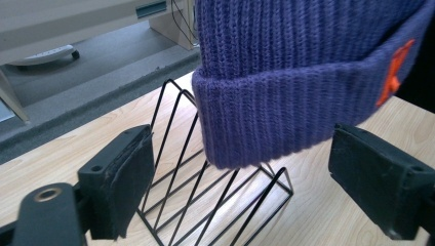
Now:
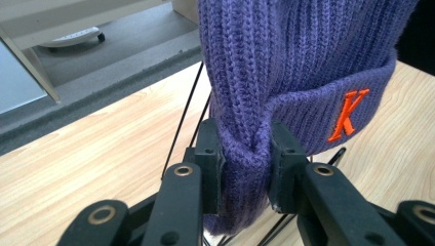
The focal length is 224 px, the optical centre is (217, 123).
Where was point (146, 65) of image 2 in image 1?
[122, 82]
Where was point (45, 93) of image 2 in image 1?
[13, 114]
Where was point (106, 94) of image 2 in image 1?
[80, 113]
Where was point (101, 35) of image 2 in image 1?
[75, 52]
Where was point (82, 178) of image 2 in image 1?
hidden
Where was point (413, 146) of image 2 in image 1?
hidden
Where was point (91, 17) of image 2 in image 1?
[64, 36]
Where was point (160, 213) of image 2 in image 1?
on the gripper
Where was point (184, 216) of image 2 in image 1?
on the gripper
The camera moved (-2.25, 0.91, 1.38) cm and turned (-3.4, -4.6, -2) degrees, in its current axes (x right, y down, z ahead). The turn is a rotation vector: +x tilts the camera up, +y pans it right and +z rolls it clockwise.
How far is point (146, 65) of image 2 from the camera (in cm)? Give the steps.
Same point in image 1: (122, 82)
Lens distortion: small
With the camera's turn undone = (122, 82) rotated by (3.4, 4.6, 2) degrees = (143, 67)
Parallax in x = 143 - 146 = -3 px, too small to triangulate
Estimated depth ≈ 145.4 cm
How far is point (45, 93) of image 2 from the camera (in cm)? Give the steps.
Same point in image 1: (13, 114)
Lens distortion: small
With the camera's turn undone = (13, 114) rotated by (3.4, 4.6, 2) degrees = (43, 95)
Parallax in x = 43 - 45 = -2 px, too small to triangulate
Estimated depth ≈ 119.0 cm
